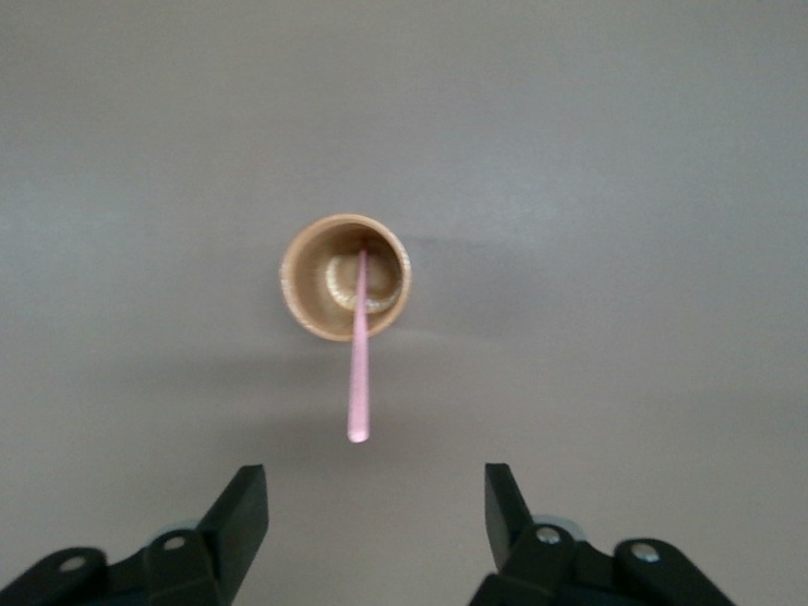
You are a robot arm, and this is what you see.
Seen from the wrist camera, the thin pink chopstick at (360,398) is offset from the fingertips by 13 millimetres left.
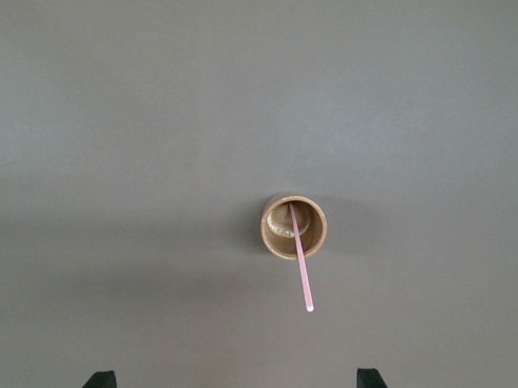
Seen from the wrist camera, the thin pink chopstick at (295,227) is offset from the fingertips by 60 millimetres right.
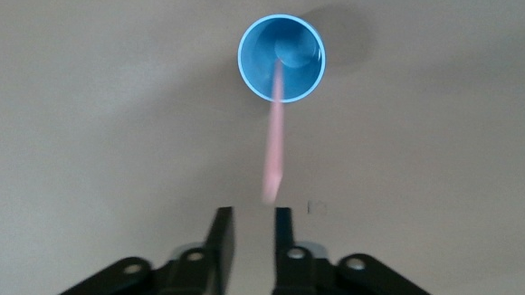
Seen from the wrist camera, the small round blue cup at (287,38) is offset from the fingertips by 26 millimetres right.
